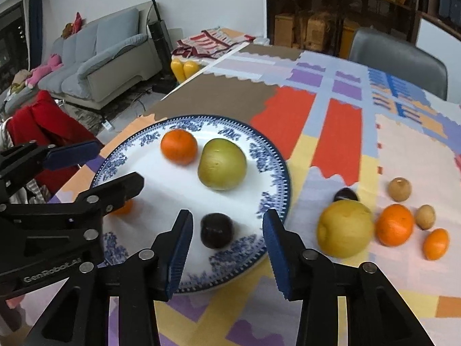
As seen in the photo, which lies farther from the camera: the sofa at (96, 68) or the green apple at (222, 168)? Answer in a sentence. Of the sofa at (96, 68) and the green apple at (222, 168), the one sitting further away is the sofa.
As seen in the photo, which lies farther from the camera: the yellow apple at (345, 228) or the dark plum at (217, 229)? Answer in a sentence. Of the yellow apple at (345, 228) and the dark plum at (217, 229), the one sitting further away is the dark plum.
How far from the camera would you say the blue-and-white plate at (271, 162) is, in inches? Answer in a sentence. Measured from the camera, the blue-and-white plate at (271, 162) is 8.3 in away.
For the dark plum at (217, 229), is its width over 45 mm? No
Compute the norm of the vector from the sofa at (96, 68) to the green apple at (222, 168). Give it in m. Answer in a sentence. Taking depth into account, the sofa at (96, 68) and the green apple at (222, 168) are 1.641 m apart.
